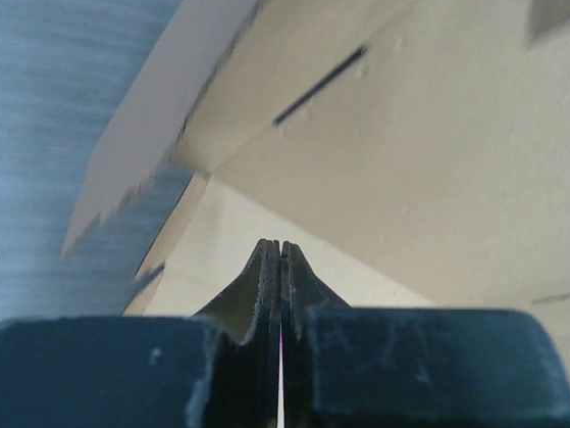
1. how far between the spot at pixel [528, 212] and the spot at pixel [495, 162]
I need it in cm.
4.6 cm.
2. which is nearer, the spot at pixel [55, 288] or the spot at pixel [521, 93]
The spot at pixel [521, 93].
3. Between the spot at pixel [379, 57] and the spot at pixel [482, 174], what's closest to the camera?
The spot at pixel [379, 57].
